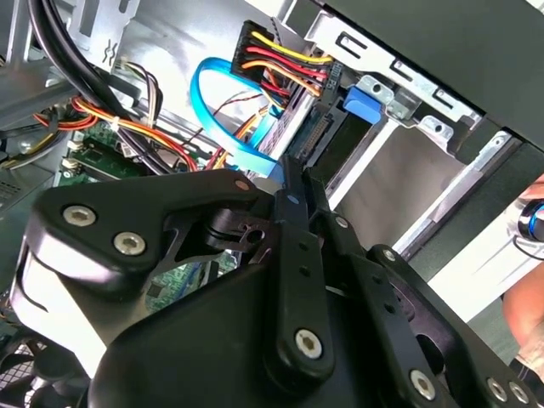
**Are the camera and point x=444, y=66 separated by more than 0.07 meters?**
yes

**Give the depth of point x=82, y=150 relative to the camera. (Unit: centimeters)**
around 29.5 centimeters

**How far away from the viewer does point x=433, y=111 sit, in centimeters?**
around 14.9 centimeters

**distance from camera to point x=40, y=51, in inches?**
around 8.1 inches

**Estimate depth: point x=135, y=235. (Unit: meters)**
around 0.074 meters

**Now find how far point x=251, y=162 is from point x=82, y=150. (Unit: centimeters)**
around 20.6 centimeters

